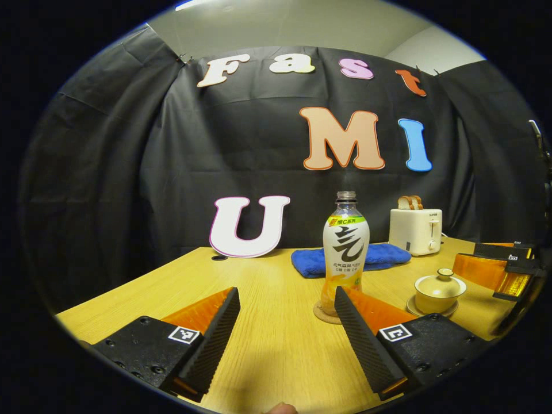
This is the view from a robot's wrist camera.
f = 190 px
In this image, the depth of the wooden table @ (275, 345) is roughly 6.1 in.
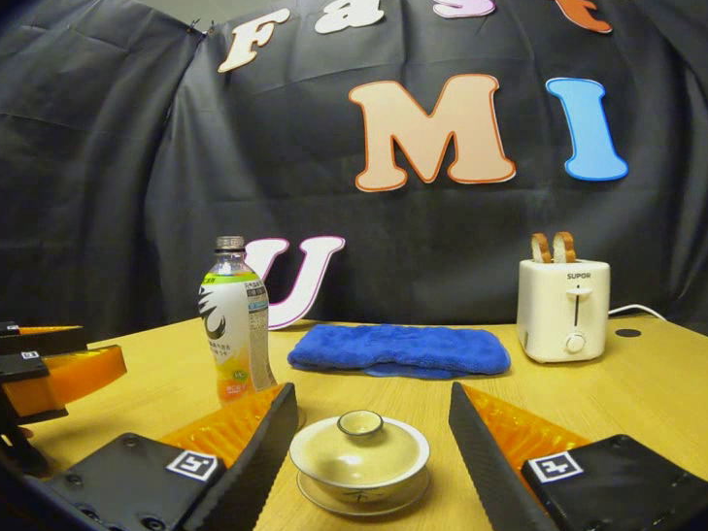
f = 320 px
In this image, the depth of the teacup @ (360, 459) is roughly 6.4 in.
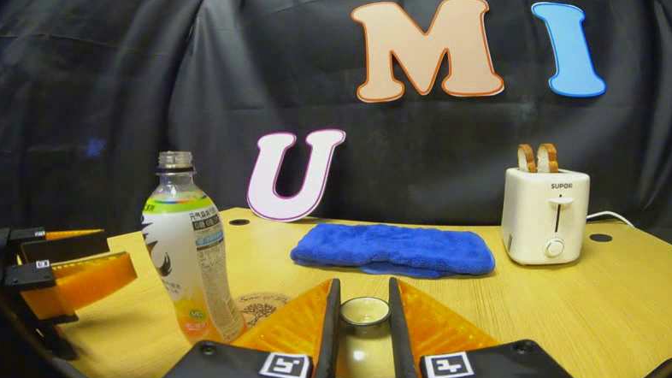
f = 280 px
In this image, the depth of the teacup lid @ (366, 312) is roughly 4.8 in.
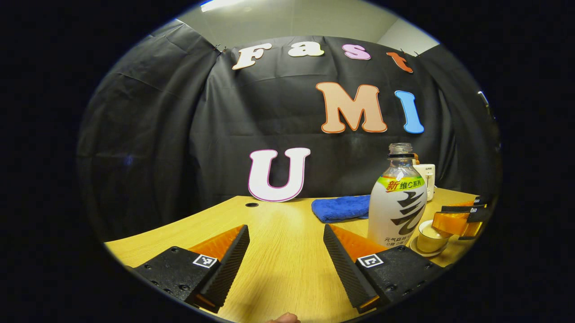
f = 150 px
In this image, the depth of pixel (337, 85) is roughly 25.5 in.
